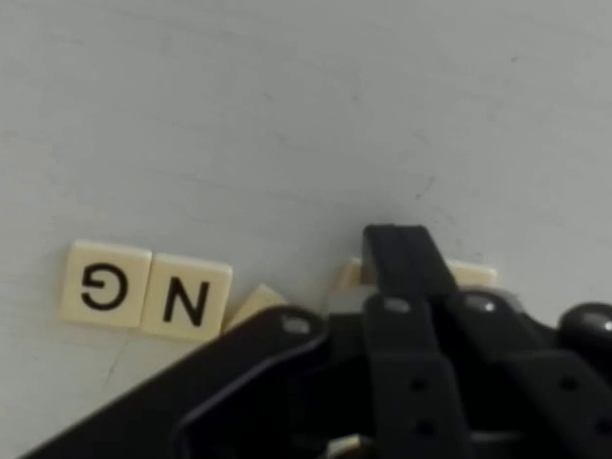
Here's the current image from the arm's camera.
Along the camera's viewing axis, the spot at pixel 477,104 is 7 in out.
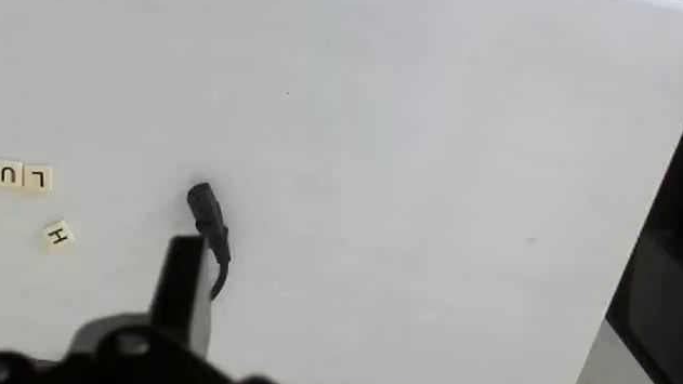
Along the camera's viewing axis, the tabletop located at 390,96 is 22 in out.
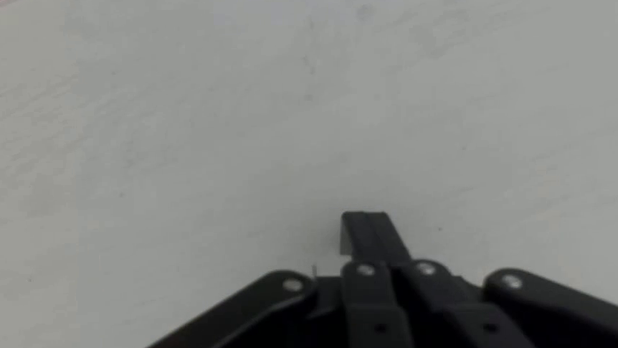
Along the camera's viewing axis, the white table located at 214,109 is 7 in out.
